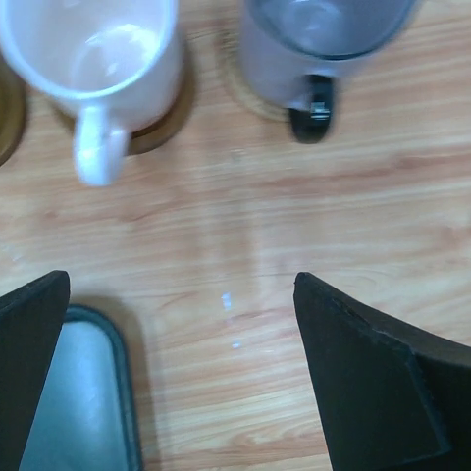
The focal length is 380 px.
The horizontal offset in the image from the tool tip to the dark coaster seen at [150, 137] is 2.6 centimetres to the left.
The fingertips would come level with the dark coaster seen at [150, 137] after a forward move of 14.5 centimetres.
